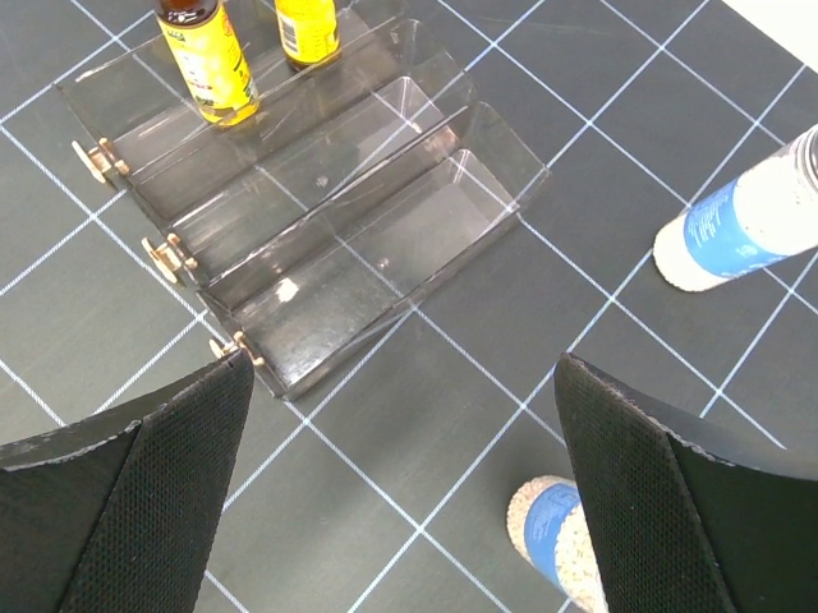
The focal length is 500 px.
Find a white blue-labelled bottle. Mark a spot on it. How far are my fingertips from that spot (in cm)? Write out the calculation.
Where the fingertips would meet: pixel (401, 366), depth ≈ 14.9 cm
White blue-labelled bottle: pixel (757, 222), depth ≈ 28.9 cm
Forward = object depth - fingertip depth = 28.9 - 14.9 = 14.0 cm
Right of the fingertips ≈ 20.5 cm
Down from the fingertips ≈ -6.6 cm
Total distance = √(forward² + right² + down²) = √(14.0² + 20.5² + (-6.6)²) = 25.7 cm
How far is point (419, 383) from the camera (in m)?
0.350
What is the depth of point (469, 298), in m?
0.367
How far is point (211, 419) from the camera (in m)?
0.120
